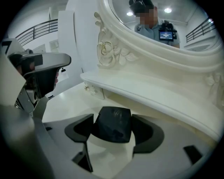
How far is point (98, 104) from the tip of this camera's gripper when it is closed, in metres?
0.098

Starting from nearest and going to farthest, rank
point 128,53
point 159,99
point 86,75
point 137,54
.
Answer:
1. point 159,99
2. point 137,54
3. point 128,53
4. point 86,75

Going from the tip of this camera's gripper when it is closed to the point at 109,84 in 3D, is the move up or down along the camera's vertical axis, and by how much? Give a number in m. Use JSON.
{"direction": "up", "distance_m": 0.063}

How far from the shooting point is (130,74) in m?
0.173

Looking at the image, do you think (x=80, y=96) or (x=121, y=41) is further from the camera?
(x=80, y=96)

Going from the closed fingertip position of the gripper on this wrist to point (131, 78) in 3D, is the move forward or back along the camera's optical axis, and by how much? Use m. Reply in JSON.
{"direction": "forward", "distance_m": 0.041}

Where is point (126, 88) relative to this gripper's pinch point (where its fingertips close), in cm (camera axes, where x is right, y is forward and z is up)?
(3.8, 0.1, 5.4)

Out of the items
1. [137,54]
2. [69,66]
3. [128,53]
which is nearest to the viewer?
[137,54]

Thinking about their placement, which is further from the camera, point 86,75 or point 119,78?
point 86,75

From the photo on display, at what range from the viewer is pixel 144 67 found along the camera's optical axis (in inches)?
5.84

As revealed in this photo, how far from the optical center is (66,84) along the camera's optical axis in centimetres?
66.3

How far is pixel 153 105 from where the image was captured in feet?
0.225

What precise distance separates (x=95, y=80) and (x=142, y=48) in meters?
0.168

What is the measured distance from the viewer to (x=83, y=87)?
31.8 cm

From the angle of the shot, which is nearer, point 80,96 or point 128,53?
point 128,53

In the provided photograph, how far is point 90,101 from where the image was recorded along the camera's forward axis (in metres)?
0.214

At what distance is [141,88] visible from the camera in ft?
0.334

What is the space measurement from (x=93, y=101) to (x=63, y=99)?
206 mm

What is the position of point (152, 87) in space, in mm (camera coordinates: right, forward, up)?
(88, 99, 2)

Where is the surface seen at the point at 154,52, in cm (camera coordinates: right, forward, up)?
(10.9, 9.6, 9.3)

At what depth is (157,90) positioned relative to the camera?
0.088 meters

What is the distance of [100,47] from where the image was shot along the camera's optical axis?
221 millimetres

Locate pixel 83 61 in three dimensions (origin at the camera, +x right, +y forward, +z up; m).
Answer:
(-0.383, 0.610, 0.367)

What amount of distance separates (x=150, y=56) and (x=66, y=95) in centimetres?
43.8

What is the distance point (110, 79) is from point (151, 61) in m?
0.131

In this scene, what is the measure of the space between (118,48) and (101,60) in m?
0.120

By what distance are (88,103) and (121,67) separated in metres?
0.203
